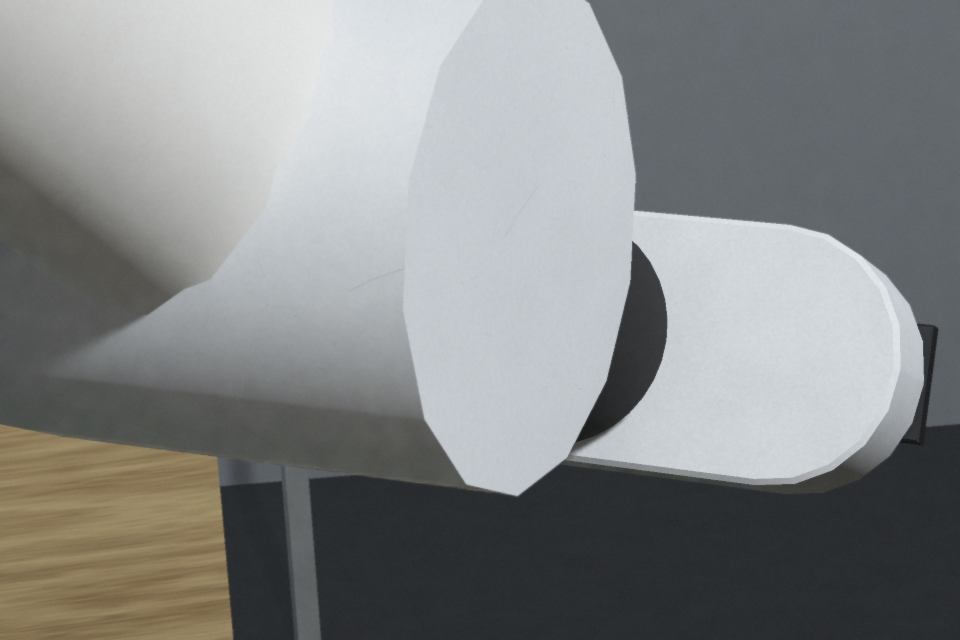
range the spot at (x=759, y=217) to the spot at (x=221, y=450) (meters) ... 3.74
the spot at (x=118, y=540) behind the spot at (x=619, y=375) (depth) (meters) ... 0.47
the spot at (x=759, y=217) depth from viewpoint (meters) ... 4.04
viewer distance to the spot at (x=221, y=450) (meters) ... 0.34
the spot at (x=217, y=127) camera distance (meters) ... 0.31
distance between the spot at (x=45, y=72) and the spot at (x=492, y=273) (meters) ... 0.07
3D distance between the spot at (x=217, y=127) and the spot at (x=619, y=375) (meters) ... 0.15
